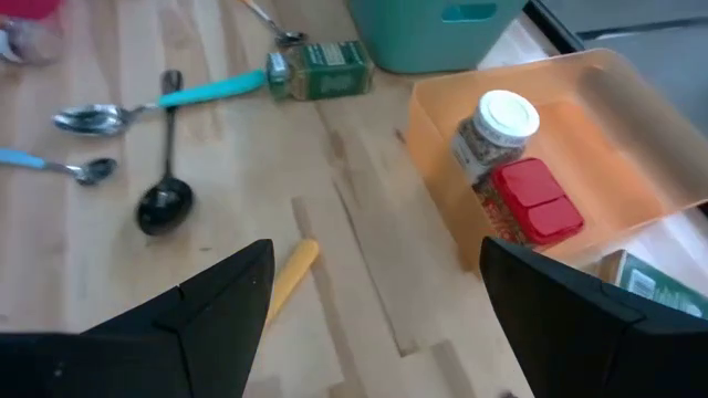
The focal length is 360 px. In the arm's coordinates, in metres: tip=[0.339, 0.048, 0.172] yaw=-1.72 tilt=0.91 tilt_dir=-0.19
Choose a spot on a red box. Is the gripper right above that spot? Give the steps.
Red box: at (535, 205)
Going straight down, the gripper lands at: (351, 352)
Gap right in the picture: about 0.124 m
Gap up in the picture: about 0.085 m
Picture right, in the arm's axes = (cos(yaw), sin(yaw)) = (cos(-1.72), sin(-1.72)) = (-0.149, -0.989)
Picture up, in the arm's axes = (-sin(yaw), cos(yaw)) = (0.989, -0.149)
Move = gap right * picture right + gap up * picture up = 0.124 * (-0.149, -0.989) + 0.085 * (0.989, -0.149) = (0.066, -0.135) m
Target = tip + move = (0.339, 0.048) + (0.066, -0.135) = (0.405, -0.087) m
Length of the move = sqrt(0.066^2 + (-0.135)^2) = 0.150 m
Lined up (within 0.02 m)? 0.150 >= 0.02, so no
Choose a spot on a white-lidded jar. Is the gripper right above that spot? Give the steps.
White-lidded jar: at (490, 132)
Going straight down, the gripper lands at: (351, 352)
Gap right in the picture: about 0.091 m
Gap up in the picture: about 0.129 m
Picture right, in the arm's axes = (cos(yaw), sin(yaw)) = (cos(-1.72), sin(-1.72)) = (-0.149, -0.989)
Picture up, in the arm's axes = (-sin(yaw), cos(yaw)) = (0.989, -0.149)
Move = gap right * picture right + gap up * picture up = 0.091 * (-0.149, -0.989) + 0.129 * (0.989, -0.149) = (0.114, -0.109) m
Target = tip + move = (0.339, 0.048) + (0.114, -0.109) = (0.453, -0.061) m
Length of the move = sqrt(0.114^2 + (-0.109)^2) = 0.158 m
Lined up (within 0.02 m)? 0.158 >= 0.02, so no
